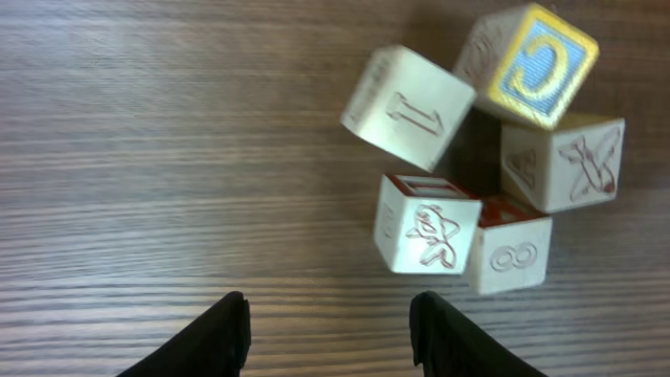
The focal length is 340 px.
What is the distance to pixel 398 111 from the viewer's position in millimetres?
106

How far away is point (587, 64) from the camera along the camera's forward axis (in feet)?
0.358

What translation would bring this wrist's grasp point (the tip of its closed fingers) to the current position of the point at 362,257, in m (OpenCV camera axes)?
(0.013, -0.003, 0.061)

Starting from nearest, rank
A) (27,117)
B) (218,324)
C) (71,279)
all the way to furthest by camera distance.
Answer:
(218,324), (27,117), (71,279)

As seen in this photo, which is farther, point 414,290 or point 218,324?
point 414,290

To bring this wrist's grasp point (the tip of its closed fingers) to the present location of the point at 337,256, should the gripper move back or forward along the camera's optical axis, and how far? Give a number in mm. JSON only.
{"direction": "forward", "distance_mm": 60}

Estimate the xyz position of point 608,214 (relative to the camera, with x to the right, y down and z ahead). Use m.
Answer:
(0.135, 0.012, 0.167)

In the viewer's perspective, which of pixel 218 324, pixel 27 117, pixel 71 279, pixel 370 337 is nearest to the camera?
pixel 218 324

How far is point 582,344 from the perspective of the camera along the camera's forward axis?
19.5 centimetres

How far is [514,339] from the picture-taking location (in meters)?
0.187

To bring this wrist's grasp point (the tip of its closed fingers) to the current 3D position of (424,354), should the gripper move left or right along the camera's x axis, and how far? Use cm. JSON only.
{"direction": "right", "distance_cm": 2.5}

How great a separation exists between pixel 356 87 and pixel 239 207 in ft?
0.223

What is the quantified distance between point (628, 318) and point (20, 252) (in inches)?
11.99

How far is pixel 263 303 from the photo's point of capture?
0.519 feet

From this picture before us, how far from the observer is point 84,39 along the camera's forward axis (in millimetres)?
115

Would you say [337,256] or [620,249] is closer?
[337,256]

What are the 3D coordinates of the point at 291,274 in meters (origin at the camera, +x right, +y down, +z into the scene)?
(-0.021, 0.039, 0.155)

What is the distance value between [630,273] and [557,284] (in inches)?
1.71

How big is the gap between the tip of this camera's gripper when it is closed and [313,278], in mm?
63

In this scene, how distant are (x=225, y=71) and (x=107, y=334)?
13.0cm

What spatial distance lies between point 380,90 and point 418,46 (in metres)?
0.040

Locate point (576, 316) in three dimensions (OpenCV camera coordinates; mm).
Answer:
(134, 71, 187)

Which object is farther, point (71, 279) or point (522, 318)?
point (522, 318)

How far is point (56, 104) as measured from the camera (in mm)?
120

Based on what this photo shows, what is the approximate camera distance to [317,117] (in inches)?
5.26

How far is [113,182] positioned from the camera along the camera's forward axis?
0.131 meters

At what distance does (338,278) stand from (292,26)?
10.8 cm
